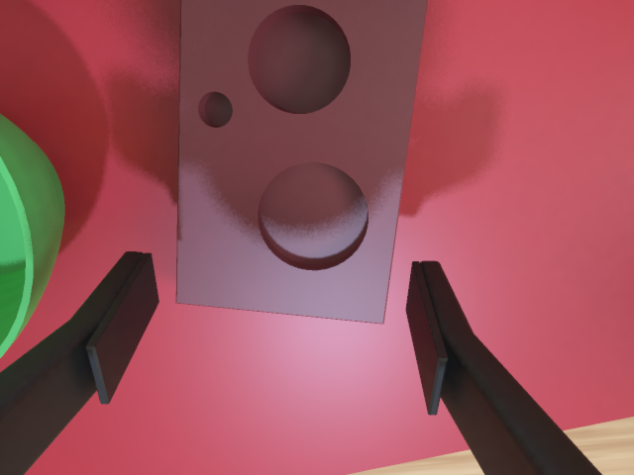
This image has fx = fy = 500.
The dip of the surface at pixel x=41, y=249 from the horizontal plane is 78 deg.
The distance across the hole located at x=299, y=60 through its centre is 1 inch.
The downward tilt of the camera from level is 74 deg.
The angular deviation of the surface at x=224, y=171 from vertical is 90 deg.
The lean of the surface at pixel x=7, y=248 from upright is 90 deg.
